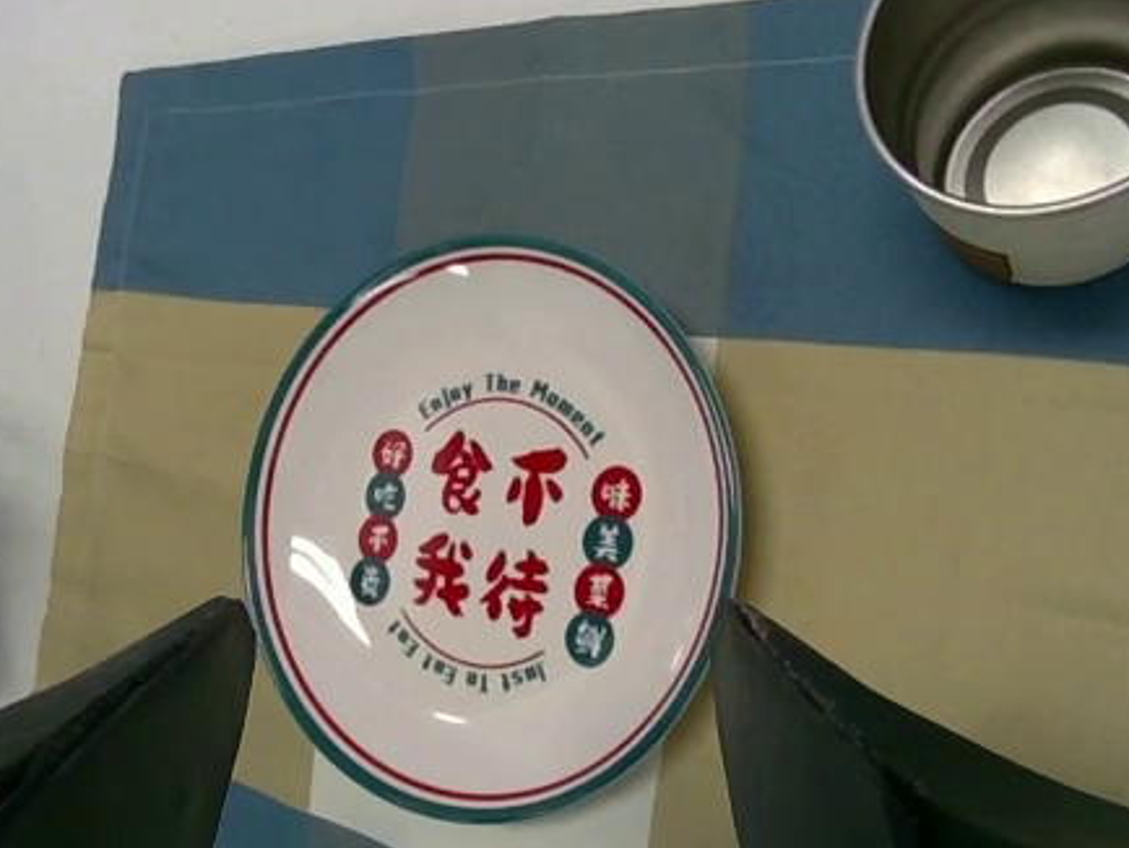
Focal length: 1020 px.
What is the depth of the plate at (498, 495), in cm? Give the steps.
True size ≈ 19.7 cm
Edges: (492, 243), (492, 820)
Apparent size = 820 - 243 = 577 px
Distance = focal length · true size / apparent size = 1020 · 19.7 / 577 = 34.8 cm
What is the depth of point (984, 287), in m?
0.291
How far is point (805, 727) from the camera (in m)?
0.102
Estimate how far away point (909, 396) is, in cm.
29.9
